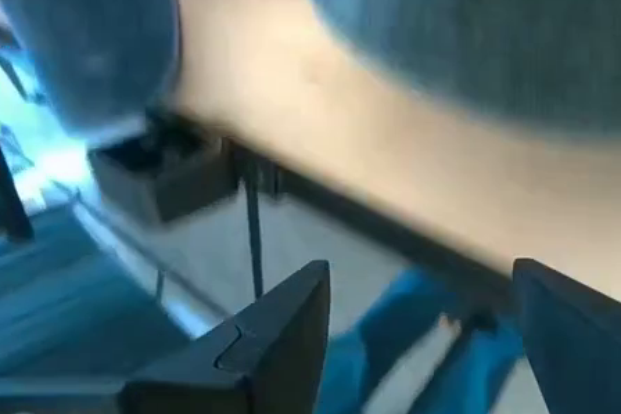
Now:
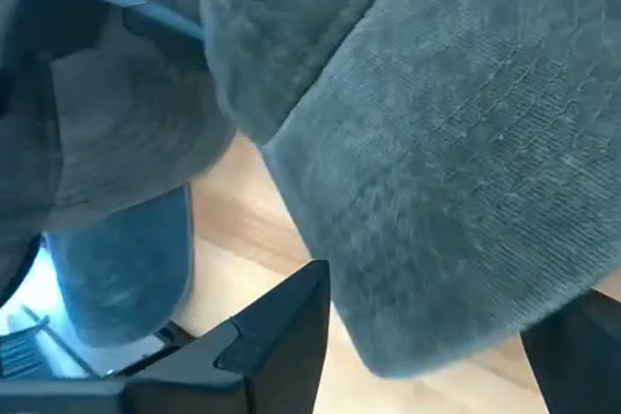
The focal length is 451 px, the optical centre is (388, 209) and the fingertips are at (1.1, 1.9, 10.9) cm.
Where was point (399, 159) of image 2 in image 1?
out of view
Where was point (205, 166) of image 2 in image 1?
out of view
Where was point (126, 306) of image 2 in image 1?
[108, 78]
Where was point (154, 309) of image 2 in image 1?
[141, 81]
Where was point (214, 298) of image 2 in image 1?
[208, 60]
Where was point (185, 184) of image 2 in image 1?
out of view
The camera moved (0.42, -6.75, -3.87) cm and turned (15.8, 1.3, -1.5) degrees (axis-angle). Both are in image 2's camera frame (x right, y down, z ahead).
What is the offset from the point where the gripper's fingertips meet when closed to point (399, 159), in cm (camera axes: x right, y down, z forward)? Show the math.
In image 1: out of view, so can't triangulate
Estimated depth ~ 11.9 cm
Right of the camera = (x - centre x) * depth / focal length = (399 - 388) * 11.9 / 451 = 0.3 cm
Down from the camera = (y - centre y) * depth / focal length = (159 - 209) * 11.9 / 451 = -1.3 cm
Offset = (right, down, depth) - fingertips = (0.3, -1.3, 11.9) - (1.1, 1.9, 10.9) = (-0.8, -3.2, 1.0) cm
Would closing now pinch that exact spot? no
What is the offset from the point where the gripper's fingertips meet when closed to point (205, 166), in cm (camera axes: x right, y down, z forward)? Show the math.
In image 1: out of view, so can't triangulate
Estimated depth ~ 22.6 cm
Right of the camera = (x - centre x) * depth / focal length = (205 - 388) * 22.6 / 451 = -9.2 cm
Down from the camera = (y - centre y) * depth / focal length = (166 - 209) * 22.6 / 451 = -2.2 cm
Offset = (right, down, depth) - fingertips = (-9.2, -2.2, 22.6) - (1.1, 1.9, 10.9) = (-10.3, -4.1, 11.7) cm
Would closing now pinch that exact spot? no
